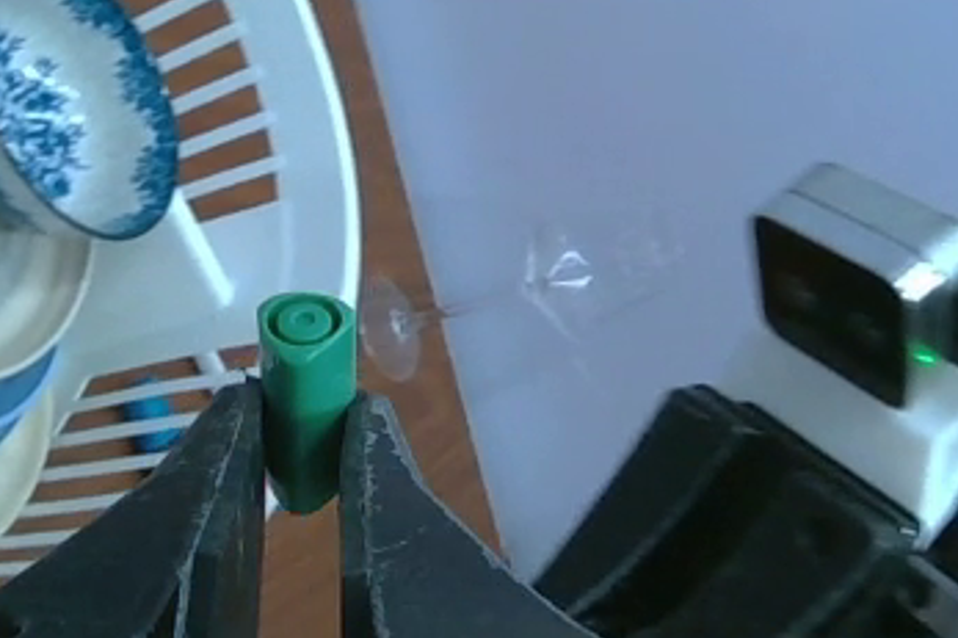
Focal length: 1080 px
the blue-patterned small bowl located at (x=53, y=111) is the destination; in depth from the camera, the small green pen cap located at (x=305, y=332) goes farther
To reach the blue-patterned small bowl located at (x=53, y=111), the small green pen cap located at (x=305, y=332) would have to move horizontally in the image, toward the left.
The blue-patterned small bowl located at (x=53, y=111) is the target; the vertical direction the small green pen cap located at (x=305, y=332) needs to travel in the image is up.
